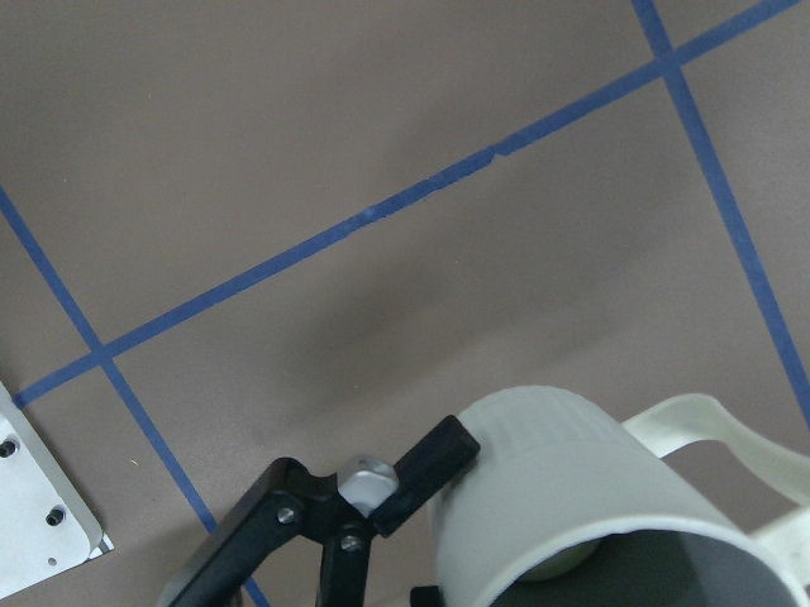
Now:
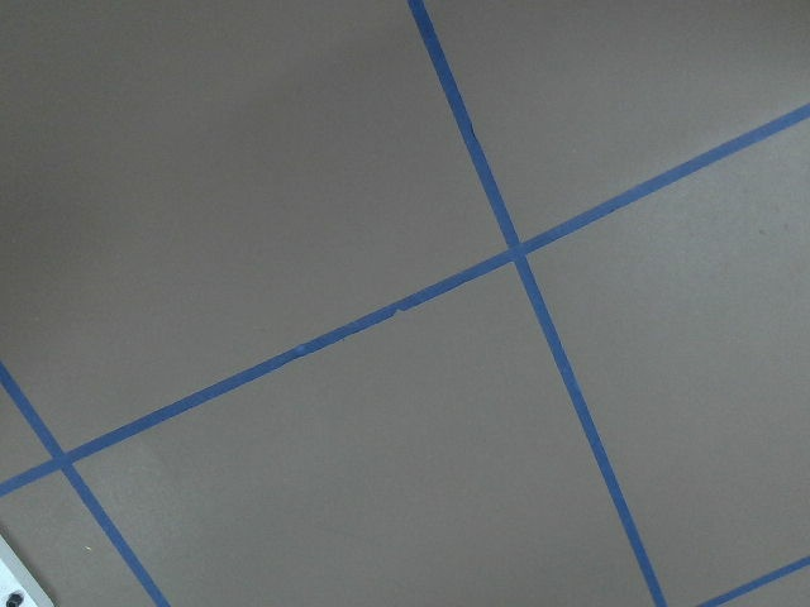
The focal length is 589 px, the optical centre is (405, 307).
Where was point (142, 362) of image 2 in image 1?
[182, 232]
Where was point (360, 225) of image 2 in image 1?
[444, 35]
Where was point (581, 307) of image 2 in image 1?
[765, 144]
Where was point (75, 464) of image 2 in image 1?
[115, 359]
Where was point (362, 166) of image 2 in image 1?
out of view
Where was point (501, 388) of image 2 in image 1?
[643, 266]
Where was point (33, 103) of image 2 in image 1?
out of view
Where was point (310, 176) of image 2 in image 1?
out of view
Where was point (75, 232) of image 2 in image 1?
[100, 67]
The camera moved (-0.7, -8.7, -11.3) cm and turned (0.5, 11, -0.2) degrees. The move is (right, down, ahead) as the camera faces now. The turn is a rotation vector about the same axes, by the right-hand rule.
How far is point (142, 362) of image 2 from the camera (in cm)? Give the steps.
Match in image 1: (182, 232)
Lens distortion: small
Without the rotation = (182, 232) rotated by (-0.5, -11, 0.2) degrees = (41, 229)
Disparity in y = 229 - 362 = -133 px
Pixels from centre = 229 - 307 = -78 px
Depth = (focal length × move down - pixels from centre × move ahead) / disparity = (589 × (-8.7) - (-78) × (-11.3)) / (-133) = (-5124.3 - 881.4) / (-133) = -6005.7 / (-133) = 45.2 cm
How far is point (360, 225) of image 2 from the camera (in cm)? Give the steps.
Match in image 1: (444, 35)
Lens distortion: small
Without the rotation = (444, 35) rotated by (-0.5, -11, 0.2) degrees = (331, 40)
Disparity in y = 40 - 225 = -185 px
Pixels from centre = 40 - 307 = -267 px
Depth = (focal length × move down - pixels from centre × move ahead) / disparity = (589 × (-8.7) - (-267) × (-11.3)) / (-185) = (-5124.3 - 3017.1) / (-185) = -8141.4 / (-185) = 44.0 cm
